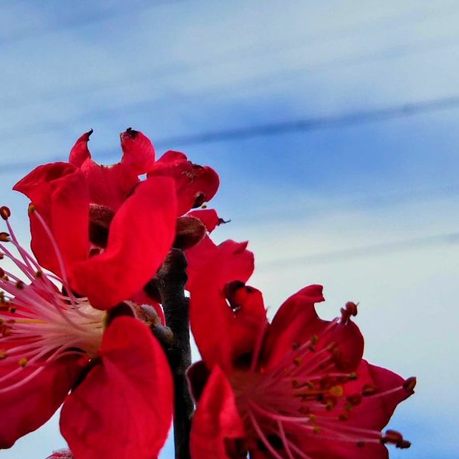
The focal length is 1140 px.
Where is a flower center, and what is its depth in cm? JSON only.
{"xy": [29, 312], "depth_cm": 14.1}
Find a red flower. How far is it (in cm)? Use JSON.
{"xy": [73, 330], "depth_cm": 13.8}
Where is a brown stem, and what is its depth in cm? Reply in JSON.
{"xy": [178, 351], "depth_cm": 13.6}
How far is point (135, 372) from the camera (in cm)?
12.6
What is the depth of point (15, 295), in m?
0.140
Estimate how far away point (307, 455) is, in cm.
13.2
